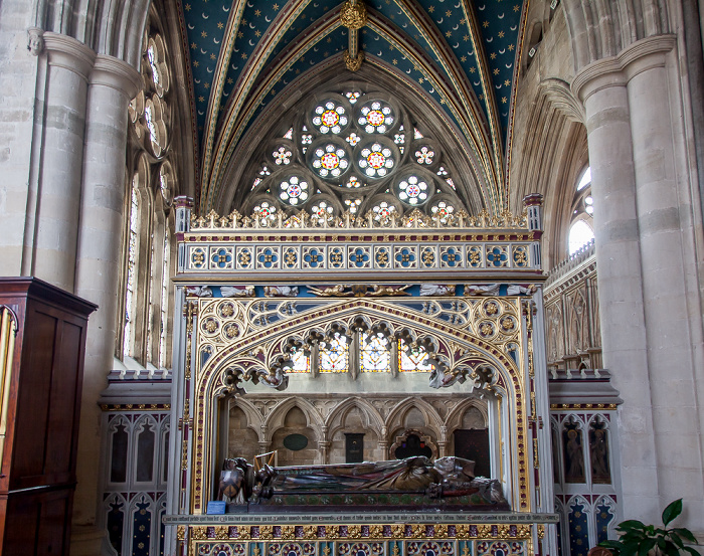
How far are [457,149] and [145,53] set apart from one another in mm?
8477

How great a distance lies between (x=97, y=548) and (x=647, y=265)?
21.5 ft

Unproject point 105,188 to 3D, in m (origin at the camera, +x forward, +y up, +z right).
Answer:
(8.10, 1.04, -2.86)

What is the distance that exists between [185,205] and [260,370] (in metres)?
1.87

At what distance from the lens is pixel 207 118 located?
1596 centimetres

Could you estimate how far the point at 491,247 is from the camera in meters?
7.20

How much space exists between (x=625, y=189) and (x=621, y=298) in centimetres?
131

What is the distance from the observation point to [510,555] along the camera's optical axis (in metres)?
6.67

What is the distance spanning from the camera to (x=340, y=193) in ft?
60.3

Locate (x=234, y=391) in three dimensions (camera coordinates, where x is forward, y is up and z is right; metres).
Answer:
(7.41, -1.21, -1.24)

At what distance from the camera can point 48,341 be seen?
616 centimetres

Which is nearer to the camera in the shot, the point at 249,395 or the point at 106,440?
the point at 106,440

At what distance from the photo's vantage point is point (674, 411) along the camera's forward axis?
7340mm

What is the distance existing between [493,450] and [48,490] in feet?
14.6

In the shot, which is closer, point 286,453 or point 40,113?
point 40,113

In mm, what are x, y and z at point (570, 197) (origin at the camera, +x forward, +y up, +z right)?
(15211, 1751, 4760)

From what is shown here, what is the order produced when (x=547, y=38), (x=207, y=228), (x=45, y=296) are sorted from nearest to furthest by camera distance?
1. (x=45, y=296)
2. (x=207, y=228)
3. (x=547, y=38)

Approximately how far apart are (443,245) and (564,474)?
270cm

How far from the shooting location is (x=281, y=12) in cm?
1552

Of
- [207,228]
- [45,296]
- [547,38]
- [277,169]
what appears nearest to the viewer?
[45,296]

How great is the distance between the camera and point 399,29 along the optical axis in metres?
16.8

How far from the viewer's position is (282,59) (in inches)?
663
